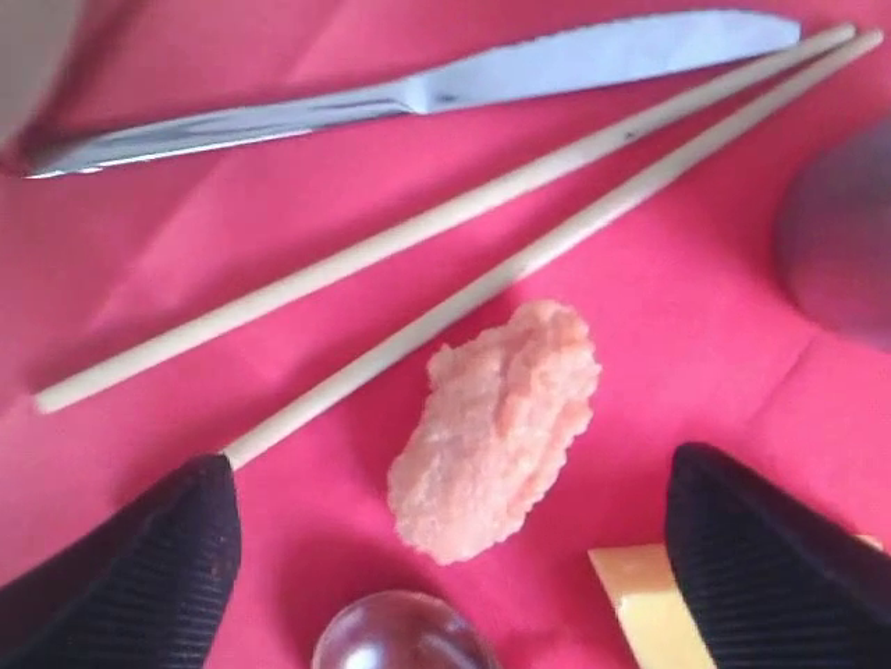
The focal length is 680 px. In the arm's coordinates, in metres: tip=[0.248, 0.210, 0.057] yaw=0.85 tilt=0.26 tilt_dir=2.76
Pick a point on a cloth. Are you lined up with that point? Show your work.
Cloth: pixel (116, 254)
Spot straight below the gripper: (462, 421)
Error right in the image ≈ -0.099 m
Error up in the image ≈ 0.038 m
Image right, in the arm's axes = (cos(yaw), sin(yaw)) = (cos(0.85), sin(0.85)) = (0.660, 0.751)
Image up, in the arm's axes = (-sin(yaw), cos(yaw)) = (-0.751, 0.660)
Move = error right * image right + error up * image up = -0.099 * (0.660, 0.751) + 0.038 * (-0.751, 0.660) = (-0.094, -0.049) m
Target = tip + move = (0.248, 0.210) + (-0.094, -0.049) = (0.154, 0.161) m
Length of the move = sqrt((-0.094)^2 + (-0.049)^2) = 0.106 m
Lined up (within 0.02 m)? 0.106 >= 0.02, so no
